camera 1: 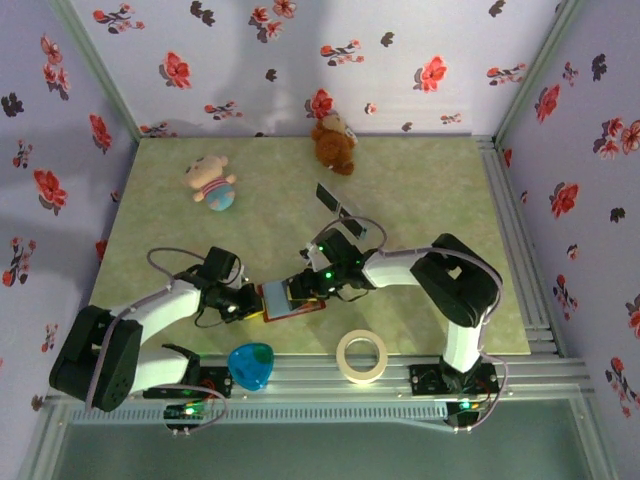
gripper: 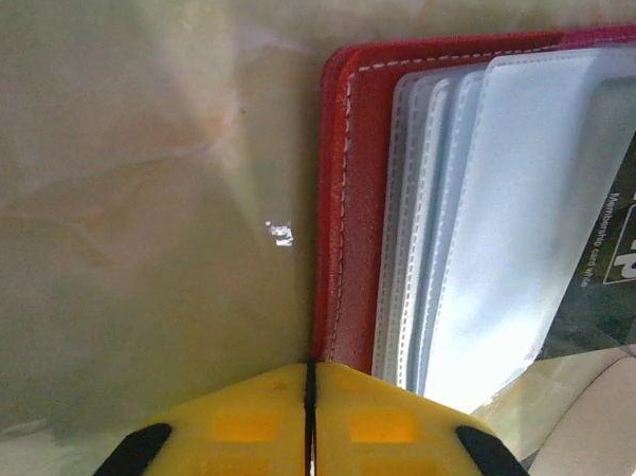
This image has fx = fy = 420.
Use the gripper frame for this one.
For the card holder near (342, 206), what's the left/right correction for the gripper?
Right 0.5 centimetres.
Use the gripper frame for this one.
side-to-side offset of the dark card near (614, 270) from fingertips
Right 8.4 centimetres.
